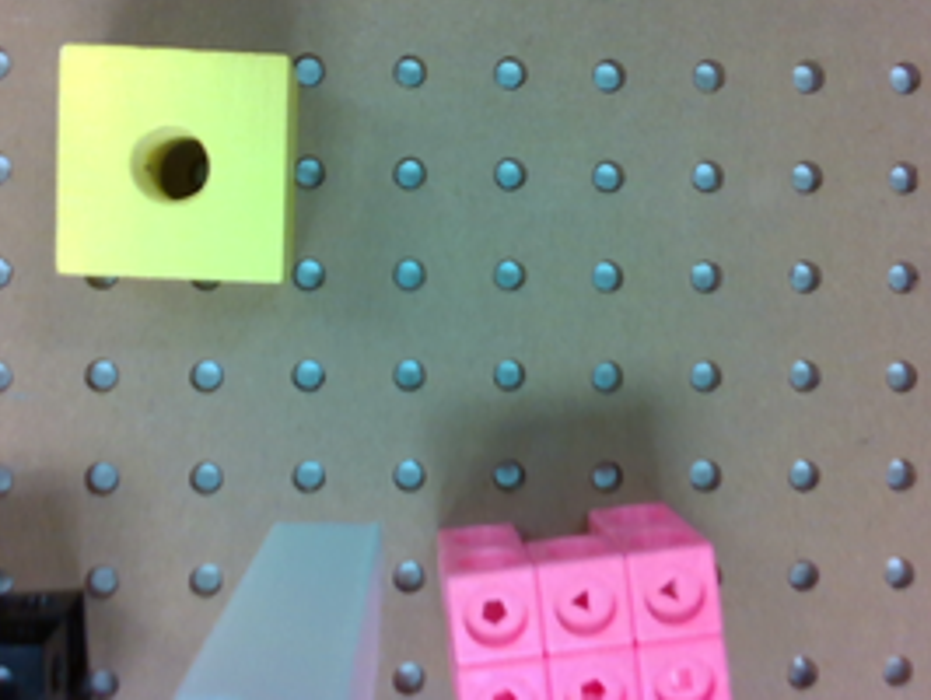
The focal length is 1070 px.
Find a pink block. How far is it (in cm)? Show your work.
Position in the image: (579, 568)
Edge pixels: (574, 536), (588, 647)
Size in the image = √((588 − 574)² + (647 − 536)²) = 112 px
Real size ≈ 2.5 cm
Depth = focal length × real size / size in the image = 1070 × 2.5 / 112 = 23.9 cm
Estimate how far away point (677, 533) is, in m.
0.247
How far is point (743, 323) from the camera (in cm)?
27.6
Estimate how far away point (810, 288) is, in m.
0.277
